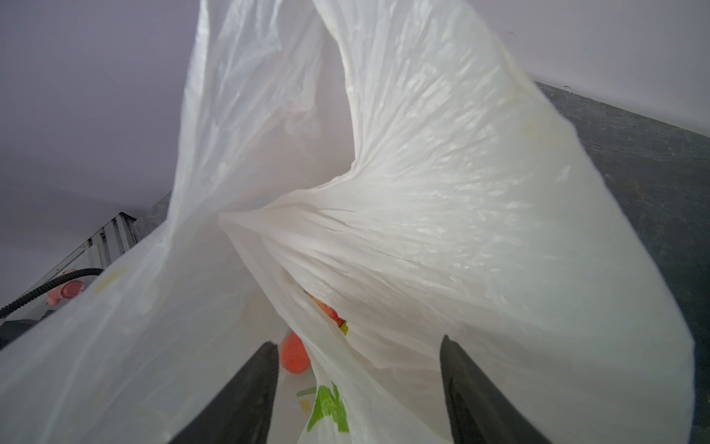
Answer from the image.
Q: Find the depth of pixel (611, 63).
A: 36.0 cm or so.
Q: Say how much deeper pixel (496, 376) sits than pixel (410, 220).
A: 2.6 cm more distance.
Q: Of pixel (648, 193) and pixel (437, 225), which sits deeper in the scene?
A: The farther one is pixel (648, 193).
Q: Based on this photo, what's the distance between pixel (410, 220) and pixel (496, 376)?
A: ~9.9 cm
